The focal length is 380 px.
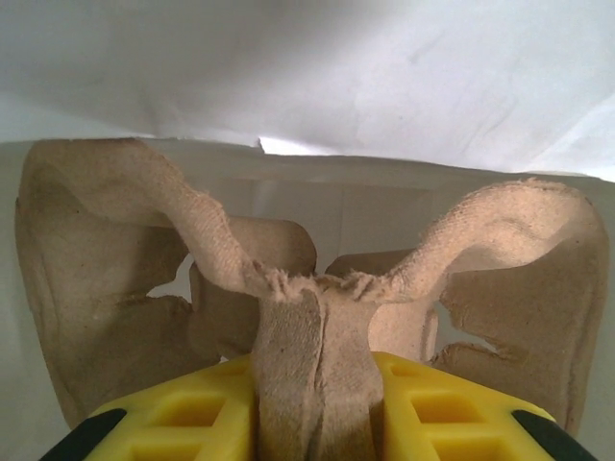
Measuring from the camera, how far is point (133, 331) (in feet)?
0.34

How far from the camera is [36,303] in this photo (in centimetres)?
8.8

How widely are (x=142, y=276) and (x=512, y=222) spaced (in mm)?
93

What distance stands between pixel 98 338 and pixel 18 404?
0.476ft

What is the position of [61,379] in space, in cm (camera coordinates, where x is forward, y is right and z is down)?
(9.6, -6.4, 3.8)

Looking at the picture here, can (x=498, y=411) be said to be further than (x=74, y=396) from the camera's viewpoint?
No

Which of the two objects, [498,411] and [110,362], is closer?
[498,411]

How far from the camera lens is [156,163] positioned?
2.56 inches

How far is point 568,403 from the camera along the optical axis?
0.350 ft

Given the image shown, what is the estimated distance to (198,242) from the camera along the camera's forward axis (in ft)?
0.20

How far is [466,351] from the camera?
0.12 meters

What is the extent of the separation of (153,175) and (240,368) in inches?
1.68

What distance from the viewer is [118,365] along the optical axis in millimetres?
102

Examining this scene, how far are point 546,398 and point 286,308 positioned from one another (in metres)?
0.10

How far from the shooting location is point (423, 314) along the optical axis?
123 mm

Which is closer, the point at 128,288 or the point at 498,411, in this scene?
the point at 498,411

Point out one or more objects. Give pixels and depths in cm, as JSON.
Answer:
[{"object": "brown pulp cup carrier", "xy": [115, 240], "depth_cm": 9.5}]

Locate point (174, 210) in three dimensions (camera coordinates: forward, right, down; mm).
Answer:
(62, -23, -3)
